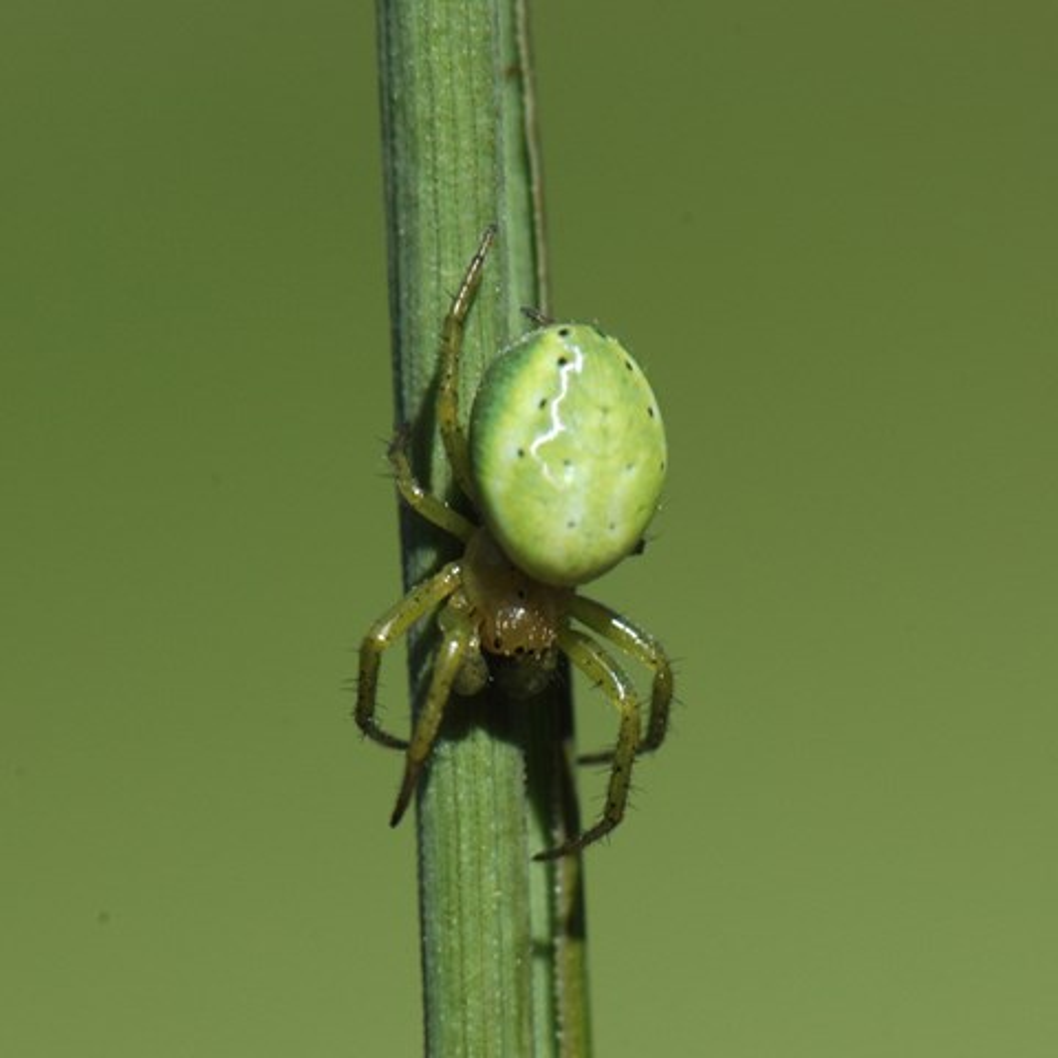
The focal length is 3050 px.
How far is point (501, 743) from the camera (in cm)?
5.4
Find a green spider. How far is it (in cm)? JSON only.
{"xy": [532, 536], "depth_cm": 5.8}
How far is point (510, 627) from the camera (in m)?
0.06
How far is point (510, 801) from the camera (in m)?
0.05
